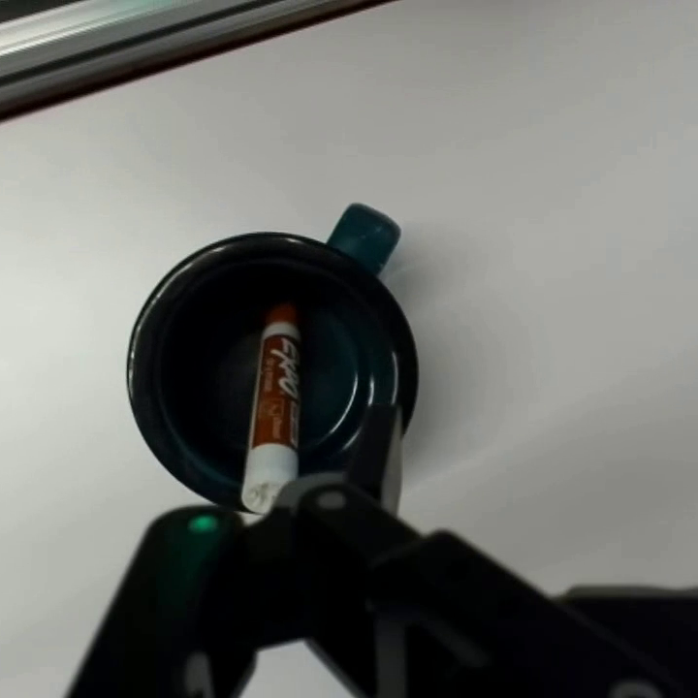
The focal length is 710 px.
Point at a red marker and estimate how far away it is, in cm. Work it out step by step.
Location: (278, 388)
Opposite edges: (252, 406), (299, 412)
Apparent span = √((299 − 252)² + (412 − 406)²) = 47 px
True span ≈ 1.6 cm
Depth = focal length × true span / apparent span = 710 × 1.6 / 47 = 24.2 cm
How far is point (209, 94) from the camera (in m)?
0.345
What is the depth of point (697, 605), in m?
0.094
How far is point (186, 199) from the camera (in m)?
0.340
